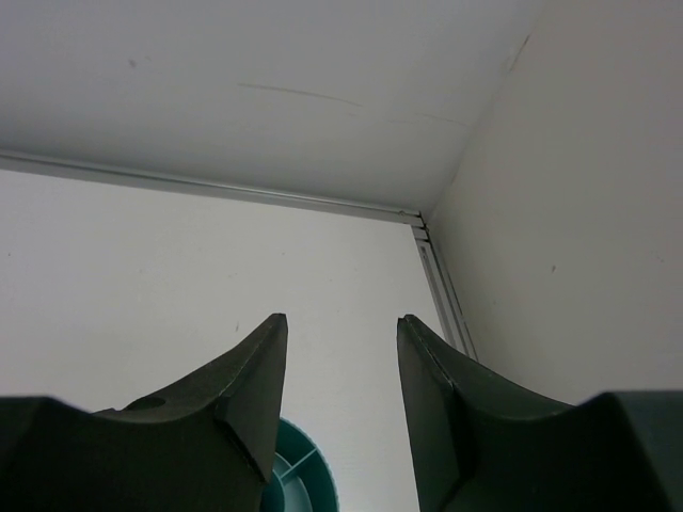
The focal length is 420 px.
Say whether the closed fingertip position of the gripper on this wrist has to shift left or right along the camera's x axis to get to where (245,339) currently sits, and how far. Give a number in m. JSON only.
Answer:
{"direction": "left", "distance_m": 0.026}

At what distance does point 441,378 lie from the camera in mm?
87

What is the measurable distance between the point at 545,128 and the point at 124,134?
565 millimetres

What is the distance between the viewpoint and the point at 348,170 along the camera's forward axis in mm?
685

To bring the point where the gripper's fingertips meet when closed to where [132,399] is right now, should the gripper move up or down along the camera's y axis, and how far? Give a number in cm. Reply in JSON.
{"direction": "down", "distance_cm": 11.1}

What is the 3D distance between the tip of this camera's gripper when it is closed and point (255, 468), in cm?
6.3

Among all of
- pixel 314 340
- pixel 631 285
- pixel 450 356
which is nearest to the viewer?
pixel 450 356

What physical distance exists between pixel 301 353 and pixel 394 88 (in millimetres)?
387

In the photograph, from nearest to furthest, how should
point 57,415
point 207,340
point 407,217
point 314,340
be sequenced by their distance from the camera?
point 57,415
point 207,340
point 314,340
point 407,217

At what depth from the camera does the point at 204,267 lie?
1.712 ft

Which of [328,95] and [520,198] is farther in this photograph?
[328,95]

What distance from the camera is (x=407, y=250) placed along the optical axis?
0.655 metres

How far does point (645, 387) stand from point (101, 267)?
0.567 meters

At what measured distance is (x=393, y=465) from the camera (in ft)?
1.412

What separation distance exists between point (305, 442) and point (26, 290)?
1.119 feet

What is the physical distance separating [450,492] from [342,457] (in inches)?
14.96

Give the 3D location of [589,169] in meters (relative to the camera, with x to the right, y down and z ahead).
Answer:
(0.257, -0.099, 0.444)

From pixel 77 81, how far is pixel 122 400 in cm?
40.8

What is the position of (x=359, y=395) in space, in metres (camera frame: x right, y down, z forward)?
(0.011, 0.150, 0.471)

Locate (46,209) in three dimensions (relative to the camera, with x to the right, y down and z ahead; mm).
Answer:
(-370, -63, 507)

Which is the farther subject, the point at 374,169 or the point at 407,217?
the point at 407,217

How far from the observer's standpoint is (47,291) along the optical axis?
1.446ft

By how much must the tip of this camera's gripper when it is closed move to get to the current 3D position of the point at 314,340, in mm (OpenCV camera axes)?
(-39, 73, 352)

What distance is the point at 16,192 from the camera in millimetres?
510

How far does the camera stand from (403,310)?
573mm

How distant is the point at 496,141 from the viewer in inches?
23.76
